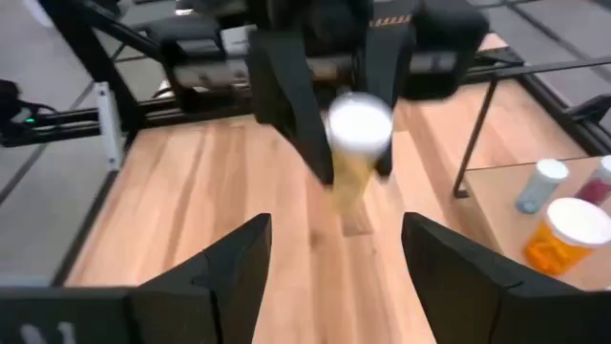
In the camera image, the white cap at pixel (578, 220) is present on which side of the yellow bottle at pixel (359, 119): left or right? right
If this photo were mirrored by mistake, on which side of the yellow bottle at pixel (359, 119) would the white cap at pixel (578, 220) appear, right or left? left
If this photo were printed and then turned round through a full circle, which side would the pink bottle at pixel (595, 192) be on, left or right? right
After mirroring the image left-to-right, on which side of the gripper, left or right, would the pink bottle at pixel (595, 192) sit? left
